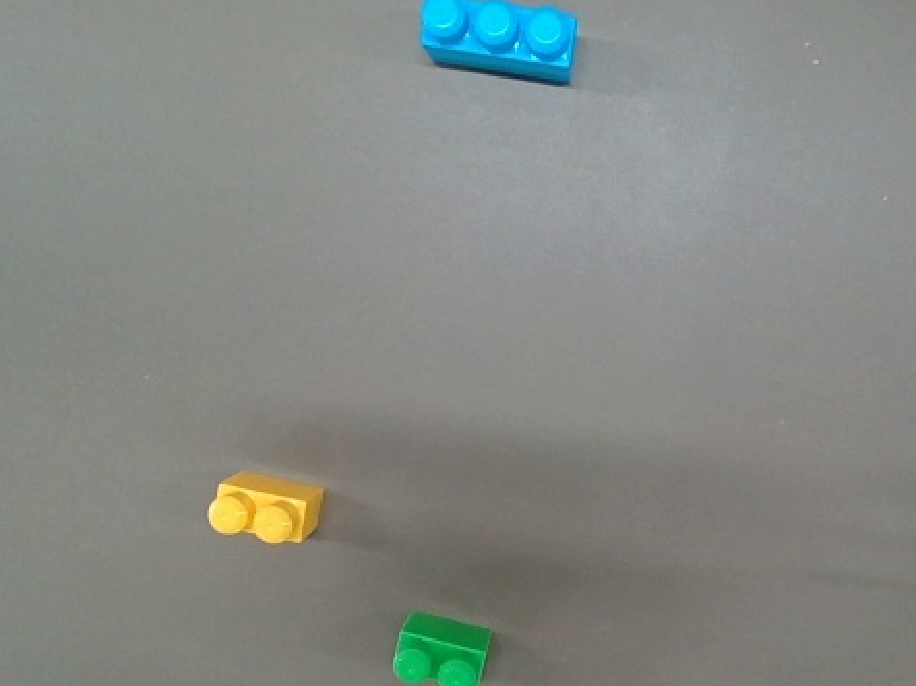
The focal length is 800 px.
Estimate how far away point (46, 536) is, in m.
0.598
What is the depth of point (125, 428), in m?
0.583
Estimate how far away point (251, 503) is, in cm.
54.7
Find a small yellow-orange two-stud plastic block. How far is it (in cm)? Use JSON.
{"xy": [276, 509], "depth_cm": 53.8}
